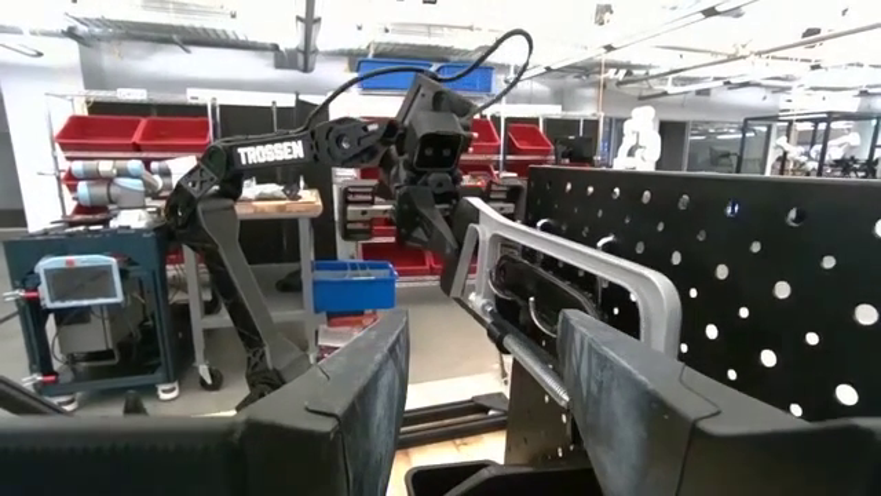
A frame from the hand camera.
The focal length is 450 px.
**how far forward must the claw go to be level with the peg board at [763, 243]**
3.0 inches more.

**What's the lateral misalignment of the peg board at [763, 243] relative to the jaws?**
Something like 4.8 inches right.

